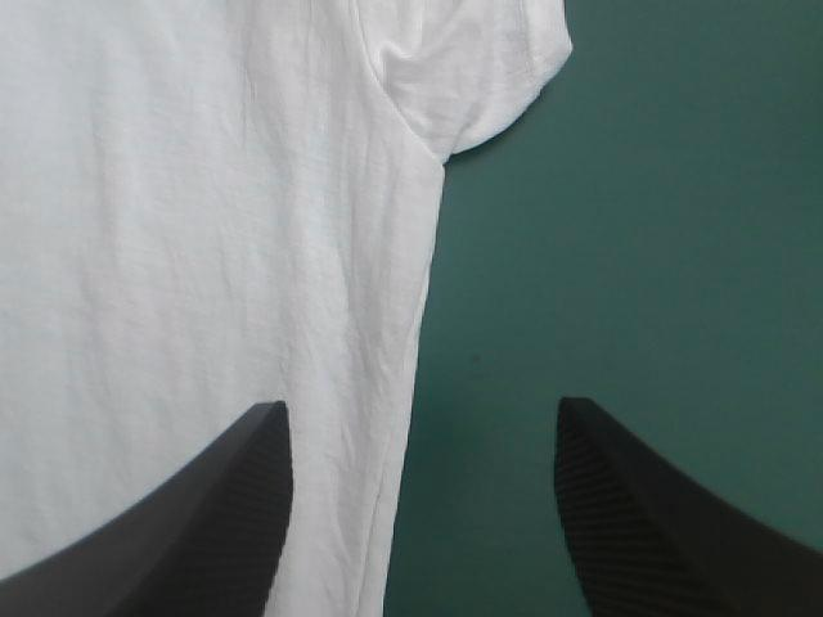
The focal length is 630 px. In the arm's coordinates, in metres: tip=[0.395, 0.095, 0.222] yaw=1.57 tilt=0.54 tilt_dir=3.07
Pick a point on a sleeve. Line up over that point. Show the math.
Sleeve: at (461, 67)
Where the gripper would land: (396, 418)
Gap right in the picture ~ 0.025 m
Gap up in the picture ~ 0.151 m
Picture right, in the arm's axes = (cos(yaw), sin(yaw)) = (cos(1.57), sin(1.57)) = (0.001, 1.000)
Picture up, in the arm's axes = (-sin(yaw), cos(yaw)) = (-1.000, 0.001)
Move = gap right * picture right + gap up * picture up = 0.025 * (0.001, 1.000) + 0.151 * (-1.000, 0.001) = (-0.151, 0.025) m
New position = tip + move = (0.395, 0.095) + (-0.151, 0.025) = (0.244, 0.120) m
Length of the move = sqrt((-0.151)**2 + 0.025**2) = 0.153 m
Already lined up (within 0.02 m)? 0.153 >= 0.02, so no
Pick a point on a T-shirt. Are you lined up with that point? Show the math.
T-shirt: at (221, 166)
Where the gripper would land: (396, 418)
Gap right in the picture ~ -0.075 m
Gap up in the picture ~ 0.102 m
Picture right, in the arm's axes = (cos(yaw), sin(yaw)) = (cos(1.57), sin(1.57)) = (0.001, 1.000)
Picture up, in the arm's axes = (-sin(yaw), cos(yaw)) = (-1.000, 0.001)
Move = gap right * picture right + gap up * picture up = -0.075 * (0.001, 1.000) + 0.102 * (-1.000, 0.001) = (-0.102, -0.075) m
New position = tip + move = (0.395, 0.095) + (-0.102, -0.075) = (0.293, 0.020) m
Length of the move = sqrt((-0.102)**2 + (-0.075)**2) = 0.127 m
Lined up (within 0.02 m)? 0.127 >= 0.02, so no
